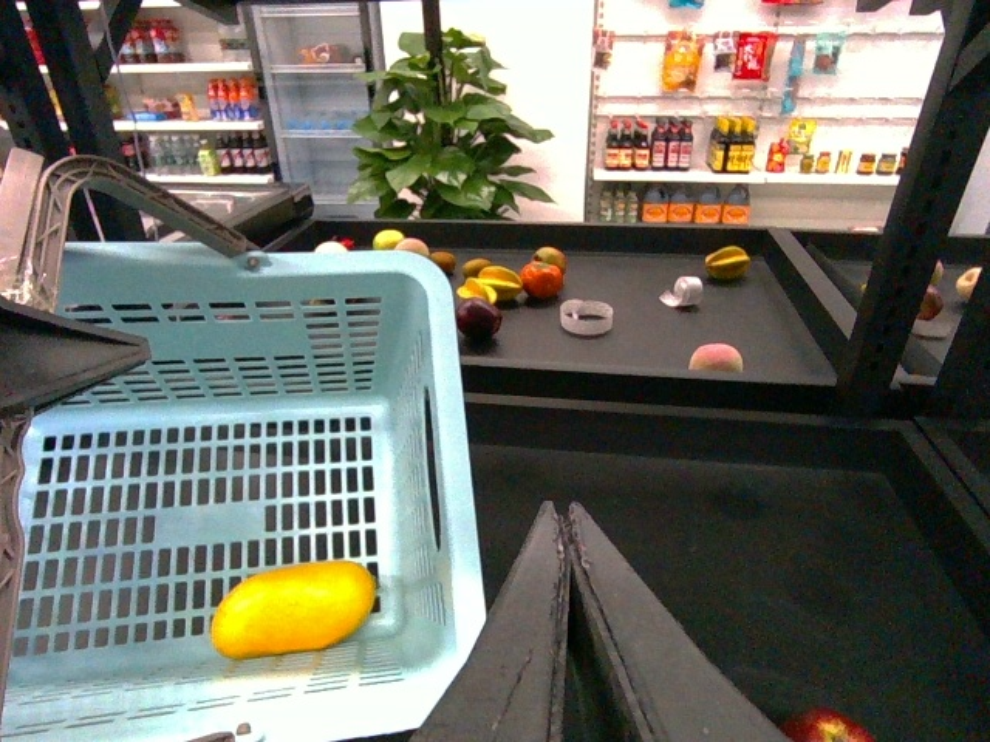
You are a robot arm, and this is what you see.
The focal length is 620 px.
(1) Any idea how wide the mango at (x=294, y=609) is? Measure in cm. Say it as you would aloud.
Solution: six centimetres
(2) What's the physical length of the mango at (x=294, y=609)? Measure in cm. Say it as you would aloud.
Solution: twelve centimetres
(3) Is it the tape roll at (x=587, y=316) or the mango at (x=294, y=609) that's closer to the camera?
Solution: the mango
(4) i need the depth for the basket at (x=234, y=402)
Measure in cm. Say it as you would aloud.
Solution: fifty-four centimetres
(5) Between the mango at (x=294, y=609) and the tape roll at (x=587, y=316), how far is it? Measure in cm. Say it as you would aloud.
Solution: eighty-three centimetres
